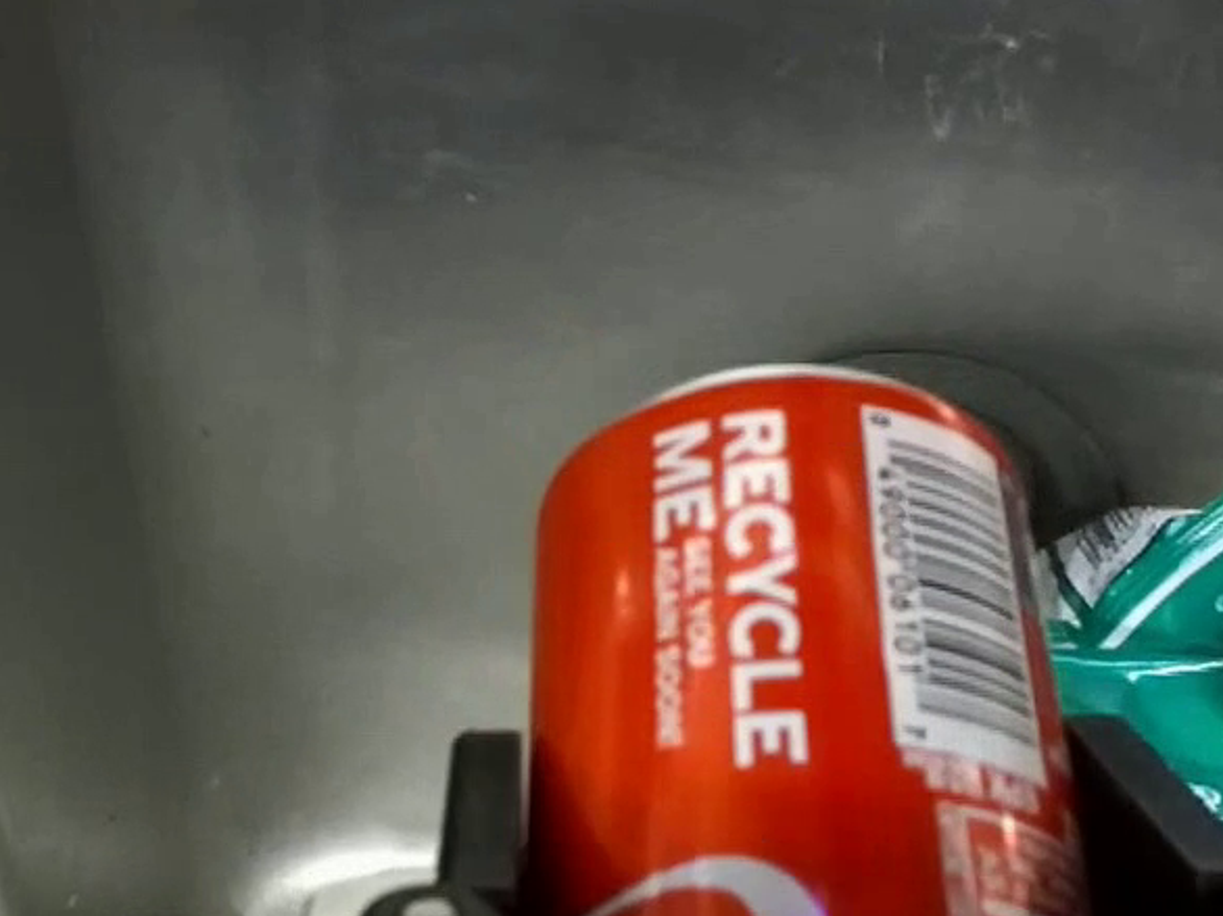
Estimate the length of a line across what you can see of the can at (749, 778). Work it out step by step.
Actual size ≈ 5.2 cm
Opposite edges: (529, 815), (1058, 727)
Size in the image = √((1058 - 529)² + (815 - 727)²) = 536 px
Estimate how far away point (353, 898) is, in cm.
42.1
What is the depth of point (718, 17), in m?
0.292
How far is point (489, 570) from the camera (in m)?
0.376
